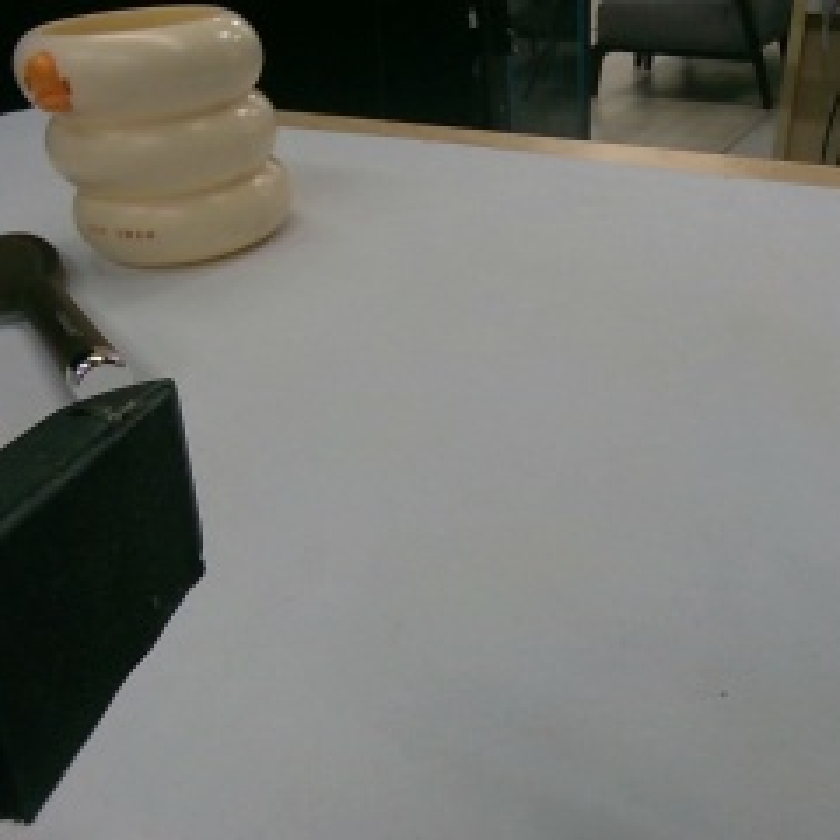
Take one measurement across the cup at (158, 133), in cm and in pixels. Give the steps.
Actual size ≈ 9.6 cm
Opposite edges: (51, 157), (270, 109)
Size in pixels = √((270 − 51)² + (157 − 109)²) = 224 px
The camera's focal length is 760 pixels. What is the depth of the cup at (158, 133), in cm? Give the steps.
Depth = focal length × actual size / size in pixels = 760 × 9.6 / 224 = 32.6 cm
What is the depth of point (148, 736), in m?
0.158
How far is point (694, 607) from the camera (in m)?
0.178
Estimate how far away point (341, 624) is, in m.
0.179
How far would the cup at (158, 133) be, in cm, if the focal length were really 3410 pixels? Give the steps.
Depth = focal length × actual size / size in pixels = 3410 × 9.6 / 224 = 146.1 cm
